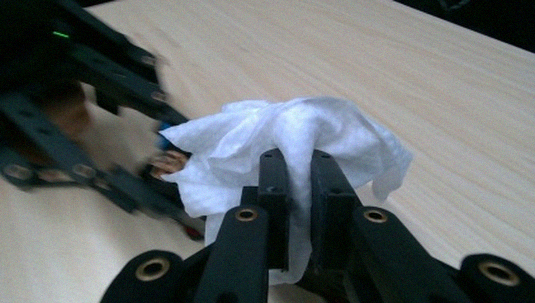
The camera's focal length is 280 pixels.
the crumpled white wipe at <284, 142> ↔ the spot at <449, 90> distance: 0.245 m
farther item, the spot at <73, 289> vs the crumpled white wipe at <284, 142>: the spot at <73, 289>
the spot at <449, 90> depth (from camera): 0.264 m
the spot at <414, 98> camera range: 0.256 m
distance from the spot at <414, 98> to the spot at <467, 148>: 0.066 m
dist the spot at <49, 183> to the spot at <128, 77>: 0.062 m
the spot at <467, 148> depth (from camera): 0.216 m
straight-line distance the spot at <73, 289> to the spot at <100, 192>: 0.065 m
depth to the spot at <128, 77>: 0.144 m
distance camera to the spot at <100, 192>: 0.131 m
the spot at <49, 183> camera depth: 0.123 m
